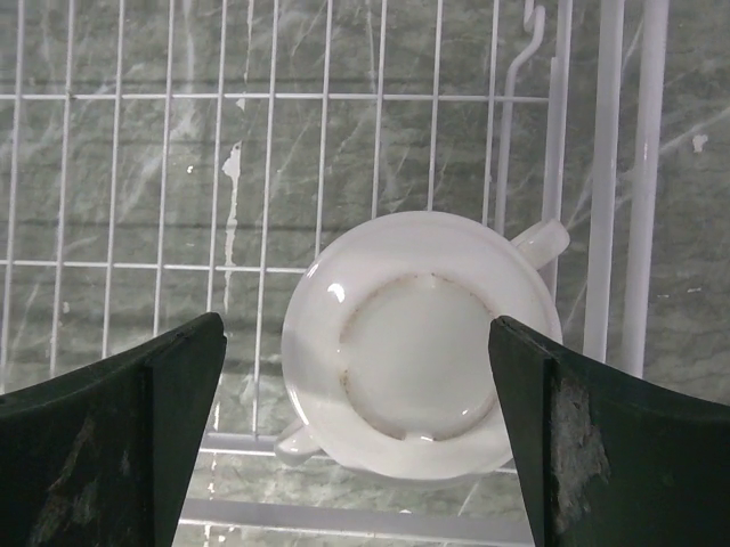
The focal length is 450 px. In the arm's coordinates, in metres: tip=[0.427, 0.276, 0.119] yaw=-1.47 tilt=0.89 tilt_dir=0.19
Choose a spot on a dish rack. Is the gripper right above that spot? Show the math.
Dish rack: at (209, 513)
Spot straight below the gripper: (367, 317)
Gap right in the image ≈ -0.056 m
Gap up in the image ≈ -0.072 m
Image right, in the arm's axes = (cos(yaw), sin(yaw)) = (cos(-1.47), sin(-1.47)) = (0.101, -0.995)
Image up, in the arm's axes = (-sin(yaw), cos(yaw)) = (0.995, 0.101)
Move = gap right * image right + gap up * image up = -0.056 * (0.101, -0.995) + (-0.072) * (0.995, 0.101) = (-0.077, 0.048) m
Target = tip + move = (0.427, 0.276) + (-0.077, 0.048) = (0.350, 0.324) m
Distance to move = sqrt((-0.077)^2 + 0.048^2) = 0.091 m
Lined up (within 0.02 m)? 0.091 >= 0.02, so no
